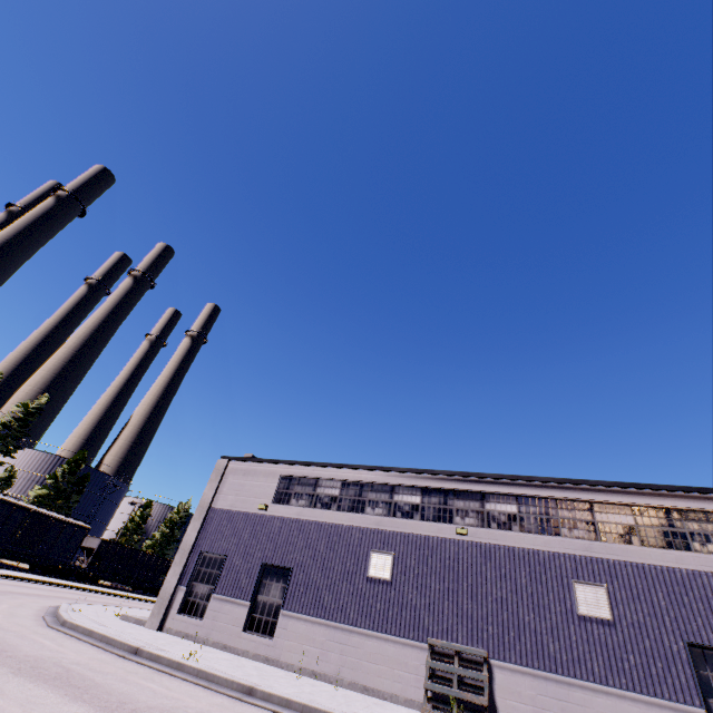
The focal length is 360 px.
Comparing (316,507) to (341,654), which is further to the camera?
(316,507)

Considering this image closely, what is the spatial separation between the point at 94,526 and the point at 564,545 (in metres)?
66.0

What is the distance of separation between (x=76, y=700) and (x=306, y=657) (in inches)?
355

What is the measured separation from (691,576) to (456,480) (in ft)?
25.6

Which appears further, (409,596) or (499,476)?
(499,476)

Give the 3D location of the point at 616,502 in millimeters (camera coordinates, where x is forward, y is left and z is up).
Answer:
(13383, -9765, -5499)

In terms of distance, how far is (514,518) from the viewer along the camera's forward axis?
46.5 ft

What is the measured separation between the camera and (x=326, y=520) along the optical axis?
53.3 feet

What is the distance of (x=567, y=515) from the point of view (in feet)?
44.9

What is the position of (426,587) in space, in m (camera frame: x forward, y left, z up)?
(13.49, -2.64, -8.75)

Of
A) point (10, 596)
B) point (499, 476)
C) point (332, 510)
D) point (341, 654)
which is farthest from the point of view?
point (10, 596)

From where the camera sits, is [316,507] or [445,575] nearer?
[445,575]

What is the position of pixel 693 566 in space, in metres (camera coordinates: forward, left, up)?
(11.63, -11.00, -6.85)

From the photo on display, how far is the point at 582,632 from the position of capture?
11461mm

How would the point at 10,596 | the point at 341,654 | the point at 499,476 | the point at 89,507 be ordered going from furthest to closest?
1. the point at 89,507
2. the point at 10,596
3. the point at 499,476
4. the point at 341,654

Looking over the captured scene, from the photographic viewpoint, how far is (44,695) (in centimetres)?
632

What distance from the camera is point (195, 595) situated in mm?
16078

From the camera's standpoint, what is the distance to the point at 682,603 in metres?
11.2

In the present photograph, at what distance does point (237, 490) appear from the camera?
1866 centimetres

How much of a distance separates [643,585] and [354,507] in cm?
1060

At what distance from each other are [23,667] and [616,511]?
17701 millimetres

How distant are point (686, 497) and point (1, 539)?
48.2 meters

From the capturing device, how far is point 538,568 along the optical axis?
1282 cm
